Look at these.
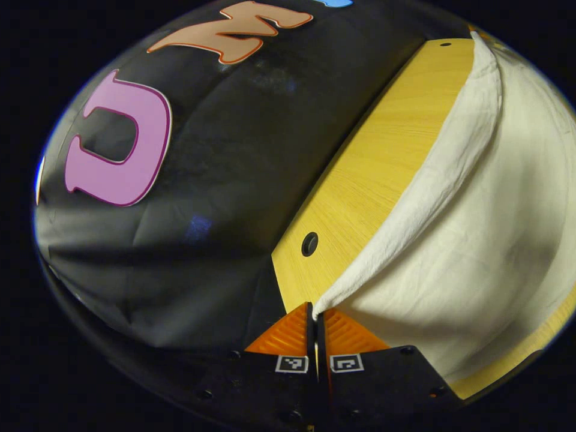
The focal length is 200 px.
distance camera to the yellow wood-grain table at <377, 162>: 30 cm.
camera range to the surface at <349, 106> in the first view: 35 cm.
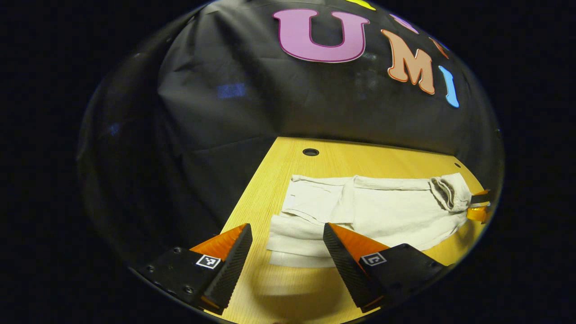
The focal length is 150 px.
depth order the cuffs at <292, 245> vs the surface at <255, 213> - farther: The surface at <255, 213>.
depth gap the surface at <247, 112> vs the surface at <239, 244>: 37 cm.
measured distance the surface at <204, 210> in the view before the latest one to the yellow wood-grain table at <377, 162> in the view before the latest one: 35 cm.
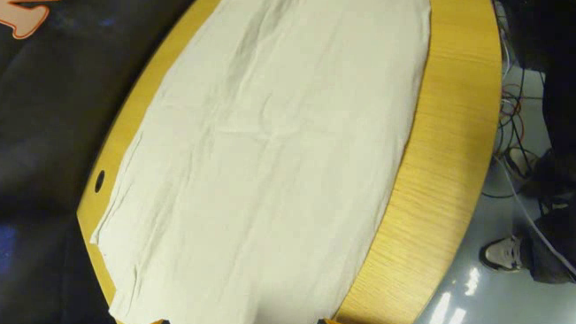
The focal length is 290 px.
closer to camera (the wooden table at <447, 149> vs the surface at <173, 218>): The wooden table at <447, 149>.
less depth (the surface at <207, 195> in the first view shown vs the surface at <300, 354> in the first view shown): The surface at <300, 354> in the first view shown.
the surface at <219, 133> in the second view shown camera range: 49 cm.
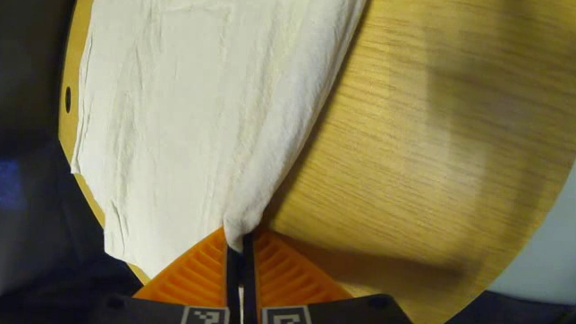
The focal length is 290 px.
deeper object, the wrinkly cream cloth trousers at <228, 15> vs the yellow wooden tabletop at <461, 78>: The wrinkly cream cloth trousers.
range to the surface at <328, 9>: 9 cm.
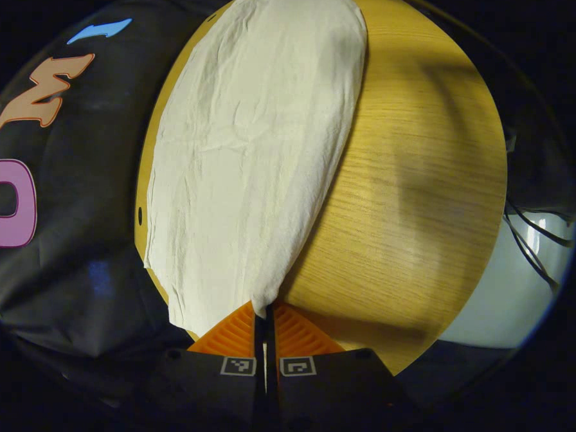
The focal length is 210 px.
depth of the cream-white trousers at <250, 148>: 15 cm.
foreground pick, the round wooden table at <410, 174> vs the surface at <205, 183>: The round wooden table at <410, 174>.
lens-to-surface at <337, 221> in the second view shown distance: 20 cm.
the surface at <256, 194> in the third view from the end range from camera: 22 cm.
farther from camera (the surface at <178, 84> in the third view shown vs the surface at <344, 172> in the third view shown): The surface at <178, 84> in the third view shown.
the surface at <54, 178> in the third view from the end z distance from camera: 49 cm.
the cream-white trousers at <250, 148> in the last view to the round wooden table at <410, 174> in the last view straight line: 12 cm.
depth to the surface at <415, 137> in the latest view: 8 cm.
